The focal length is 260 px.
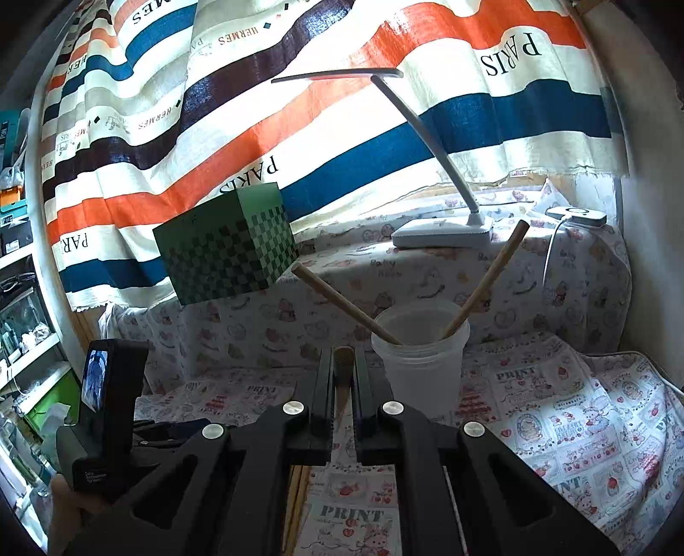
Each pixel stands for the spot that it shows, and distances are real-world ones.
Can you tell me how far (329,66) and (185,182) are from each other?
30.0 cm

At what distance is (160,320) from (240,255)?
0.269 meters

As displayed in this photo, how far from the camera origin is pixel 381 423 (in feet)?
0.245

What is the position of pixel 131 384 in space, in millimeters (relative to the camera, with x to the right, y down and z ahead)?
(-137, 62, 121)

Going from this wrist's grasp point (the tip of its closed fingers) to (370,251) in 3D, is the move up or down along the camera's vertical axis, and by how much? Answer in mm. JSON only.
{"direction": "up", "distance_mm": 87}

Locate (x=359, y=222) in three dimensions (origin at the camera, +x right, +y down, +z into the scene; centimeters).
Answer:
(2.8, -10.6, 41.1)

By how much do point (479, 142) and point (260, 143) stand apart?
1.187 ft

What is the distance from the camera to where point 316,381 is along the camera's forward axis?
0.093 metres

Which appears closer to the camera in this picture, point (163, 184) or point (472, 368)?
point (472, 368)

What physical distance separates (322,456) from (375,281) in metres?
0.266

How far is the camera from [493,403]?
0.232 m

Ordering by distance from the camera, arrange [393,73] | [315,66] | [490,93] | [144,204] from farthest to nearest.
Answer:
[144,204] → [315,66] → [393,73] → [490,93]

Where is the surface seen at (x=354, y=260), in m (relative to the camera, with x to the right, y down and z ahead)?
(0.016, -0.036, 0.339)

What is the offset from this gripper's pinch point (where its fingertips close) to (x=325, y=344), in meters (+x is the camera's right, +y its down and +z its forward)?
(-0.025, 0.043, 0.242)

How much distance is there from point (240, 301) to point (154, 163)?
32.6cm

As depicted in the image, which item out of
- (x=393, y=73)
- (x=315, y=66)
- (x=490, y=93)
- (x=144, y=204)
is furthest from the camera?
(x=144, y=204)

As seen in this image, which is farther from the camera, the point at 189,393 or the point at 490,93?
the point at 189,393

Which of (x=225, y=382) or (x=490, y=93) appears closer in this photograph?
(x=490, y=93)

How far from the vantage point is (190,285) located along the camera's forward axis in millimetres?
345

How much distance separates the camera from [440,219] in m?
0.337

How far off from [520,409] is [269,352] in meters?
0.355

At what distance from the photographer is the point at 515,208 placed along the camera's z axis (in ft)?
1.139

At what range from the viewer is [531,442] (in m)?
0.166

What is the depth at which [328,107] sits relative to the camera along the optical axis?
338 millimetres

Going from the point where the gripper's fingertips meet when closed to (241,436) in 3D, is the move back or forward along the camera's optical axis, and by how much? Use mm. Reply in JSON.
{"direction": "back", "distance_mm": 64}

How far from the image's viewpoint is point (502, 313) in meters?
0.307

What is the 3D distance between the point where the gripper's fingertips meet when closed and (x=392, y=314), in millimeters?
167
